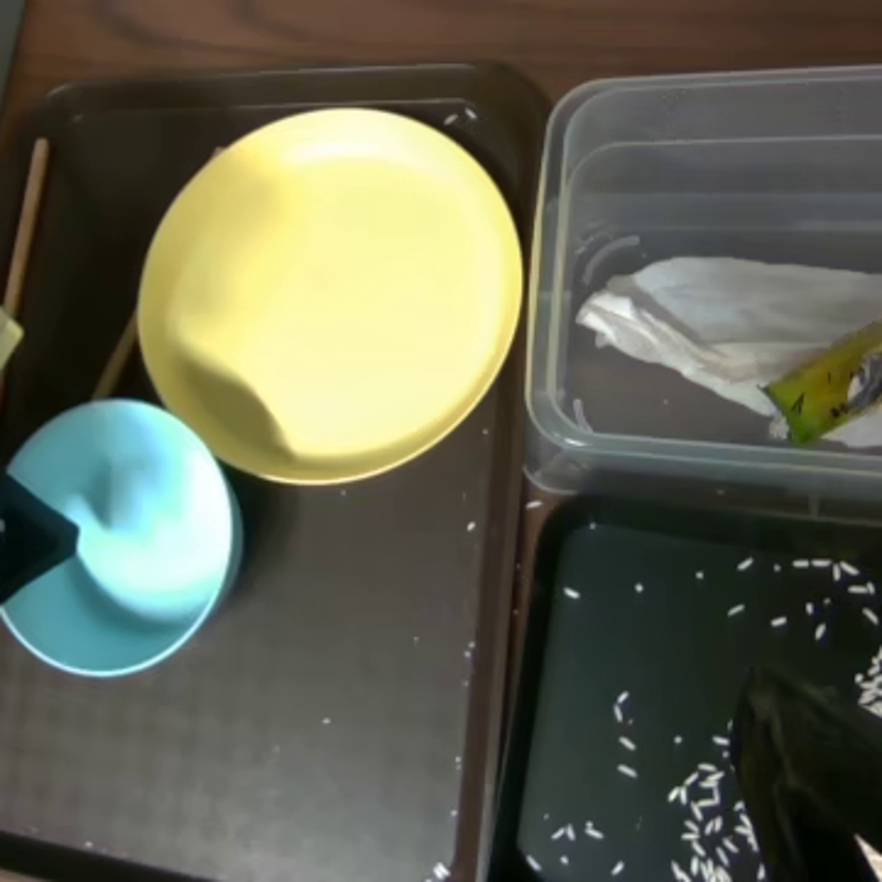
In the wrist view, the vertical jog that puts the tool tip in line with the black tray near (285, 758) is 0.21 m down.
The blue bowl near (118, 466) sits 0.32 m from the gripper's fingertips.
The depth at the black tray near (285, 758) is 0.36 m.
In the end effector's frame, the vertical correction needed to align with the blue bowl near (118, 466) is 0.10 m down.
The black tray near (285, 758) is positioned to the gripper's left.
